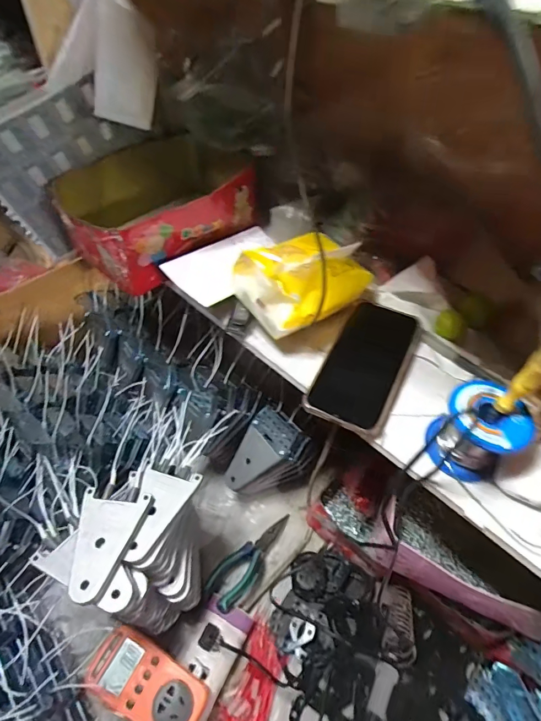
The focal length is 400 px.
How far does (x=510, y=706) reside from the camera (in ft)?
1.513

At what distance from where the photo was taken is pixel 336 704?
0.466 m

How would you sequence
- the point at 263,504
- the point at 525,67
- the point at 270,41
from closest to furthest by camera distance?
the point at 525,67
the point at 270,41
the point at 263,504

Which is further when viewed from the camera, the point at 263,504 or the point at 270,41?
the point at 263,504

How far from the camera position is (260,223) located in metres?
0.539

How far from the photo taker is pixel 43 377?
483 mm

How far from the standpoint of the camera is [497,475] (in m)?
0.334

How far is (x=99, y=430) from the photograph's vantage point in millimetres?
504

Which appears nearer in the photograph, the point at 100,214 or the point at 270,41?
the point at 270,41

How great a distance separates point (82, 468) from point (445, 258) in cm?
48.4

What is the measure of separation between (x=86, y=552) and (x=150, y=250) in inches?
12.29

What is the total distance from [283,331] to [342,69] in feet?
1.147

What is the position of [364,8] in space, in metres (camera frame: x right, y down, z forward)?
(0.047, -0.175, 0.198)

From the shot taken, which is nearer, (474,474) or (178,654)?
(474,474)

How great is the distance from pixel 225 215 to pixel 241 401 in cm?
24.4

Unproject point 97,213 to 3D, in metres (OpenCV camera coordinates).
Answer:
(-0.218, -0.186, 0.501)

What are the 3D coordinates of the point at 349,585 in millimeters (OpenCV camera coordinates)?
(105, 301, 530)

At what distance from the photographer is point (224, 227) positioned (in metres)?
0.499

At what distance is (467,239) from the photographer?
0.451 meters

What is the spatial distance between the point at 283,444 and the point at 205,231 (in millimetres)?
294

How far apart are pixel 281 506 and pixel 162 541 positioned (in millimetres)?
245

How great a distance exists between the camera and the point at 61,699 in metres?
0.412

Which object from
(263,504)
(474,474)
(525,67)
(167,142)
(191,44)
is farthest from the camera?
(263,504)
